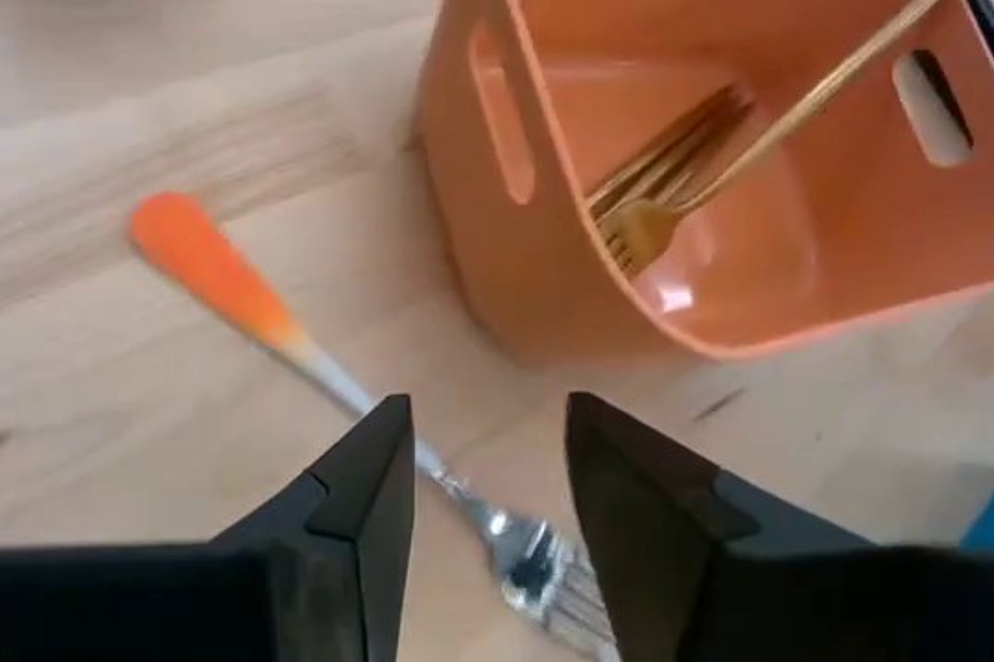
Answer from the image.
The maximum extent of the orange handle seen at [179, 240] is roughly 0.055 metres.
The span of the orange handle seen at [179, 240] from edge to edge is 0.017 metres.
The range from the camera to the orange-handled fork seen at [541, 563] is 0.186 metres.
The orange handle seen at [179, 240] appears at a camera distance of 0.170 metres.
